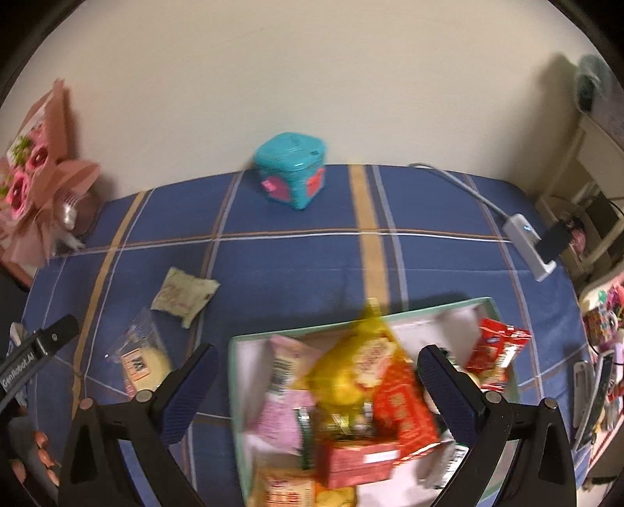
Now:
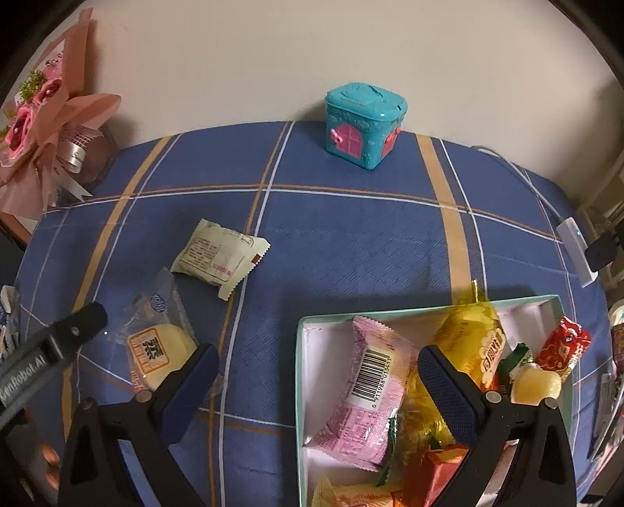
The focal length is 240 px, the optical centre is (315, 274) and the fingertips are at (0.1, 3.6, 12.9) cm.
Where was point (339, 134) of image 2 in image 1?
[270, 184]
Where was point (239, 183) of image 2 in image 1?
[197, 235]
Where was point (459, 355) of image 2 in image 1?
[339, 361]
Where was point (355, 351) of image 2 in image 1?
[270, 360]
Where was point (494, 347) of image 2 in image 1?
[374, 354]
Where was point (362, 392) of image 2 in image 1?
[274, 390]
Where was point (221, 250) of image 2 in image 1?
[182, 291]
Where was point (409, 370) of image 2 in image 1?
[312, 372]
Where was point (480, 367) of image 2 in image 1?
[354, 370]
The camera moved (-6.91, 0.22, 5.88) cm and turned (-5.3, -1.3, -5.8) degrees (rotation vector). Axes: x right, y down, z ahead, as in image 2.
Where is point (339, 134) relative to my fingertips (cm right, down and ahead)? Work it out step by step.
In image 1: (270, 184)
Lens distortion: too large to triangulate
Estimated depth ≈ 24.1 cm
Right of the camera ≈ 2.7 cm
Down from the camera ≈ -16.0 cm
From the fingertips = (right, down, depth) - fingertips = (2.7, -16.0, 24.1) - (0.1, 3.6, 12.9) = (2.6, -19.6, 11.2) cm
Between the fingers? no
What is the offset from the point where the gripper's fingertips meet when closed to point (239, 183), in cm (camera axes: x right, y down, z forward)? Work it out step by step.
In image 1: (197, 235)
Lens distortion: too large to triangulate
Estimated depth ≈ 25.2 cm
Right of the camera ≈ -8.8 cm
Down from the camera ≈ -10.4 cm
From the fingertips = (right, down, depth) - fingertips = (-8.8, -10.4, 25.2) - (0.1, 3.6, 12.9) = (-8.9, -14.0, 12.3) cm
Between the fingers? no
